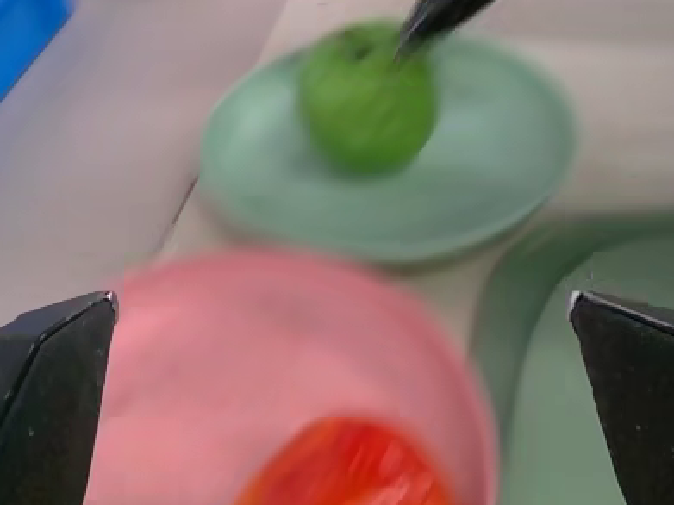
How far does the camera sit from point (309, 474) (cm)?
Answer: ~19 cm
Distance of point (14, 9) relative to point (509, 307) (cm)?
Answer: ~40 cm
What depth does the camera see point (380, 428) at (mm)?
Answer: ~201 mm
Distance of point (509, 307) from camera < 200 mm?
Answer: no
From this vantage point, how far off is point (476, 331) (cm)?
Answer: ~28 cm
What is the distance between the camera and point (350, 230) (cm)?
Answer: ~33 cm
